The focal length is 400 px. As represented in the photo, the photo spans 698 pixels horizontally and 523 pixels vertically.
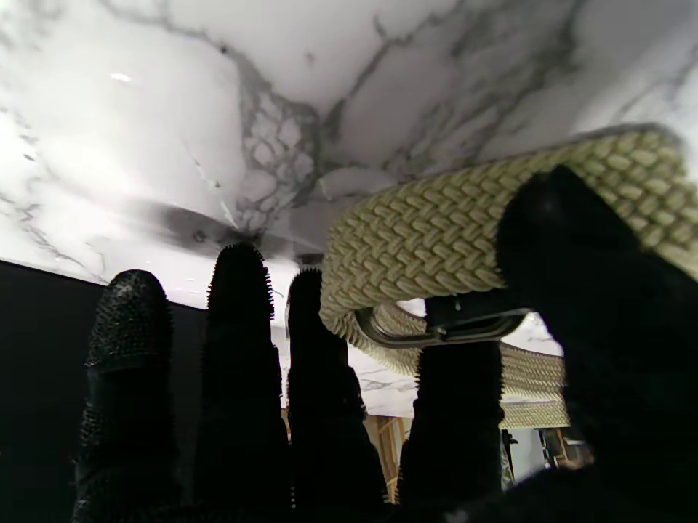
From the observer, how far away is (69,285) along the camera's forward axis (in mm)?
157

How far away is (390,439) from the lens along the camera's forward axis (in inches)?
38.53

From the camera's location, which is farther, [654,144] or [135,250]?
[135,250]

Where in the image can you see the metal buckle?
(446, 327)

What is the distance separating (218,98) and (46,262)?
113mm

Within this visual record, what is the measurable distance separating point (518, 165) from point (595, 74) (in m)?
0.023

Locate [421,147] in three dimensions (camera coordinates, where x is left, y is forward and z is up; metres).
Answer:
(-0.018, 0.099, 0.028)

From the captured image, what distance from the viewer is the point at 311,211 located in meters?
0.122

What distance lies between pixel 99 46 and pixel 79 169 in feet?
0.136

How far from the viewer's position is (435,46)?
0.075m

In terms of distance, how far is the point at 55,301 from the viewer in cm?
15.1

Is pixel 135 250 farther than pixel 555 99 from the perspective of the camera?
Yes

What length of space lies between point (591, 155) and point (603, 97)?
0.51 inches

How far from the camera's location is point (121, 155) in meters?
0.097

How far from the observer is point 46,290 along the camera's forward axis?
0.150 metres

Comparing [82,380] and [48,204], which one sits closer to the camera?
[48,204]

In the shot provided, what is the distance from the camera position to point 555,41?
7.5 cm

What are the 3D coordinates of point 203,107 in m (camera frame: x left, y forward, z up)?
(0.032, 0.085, 0.034)
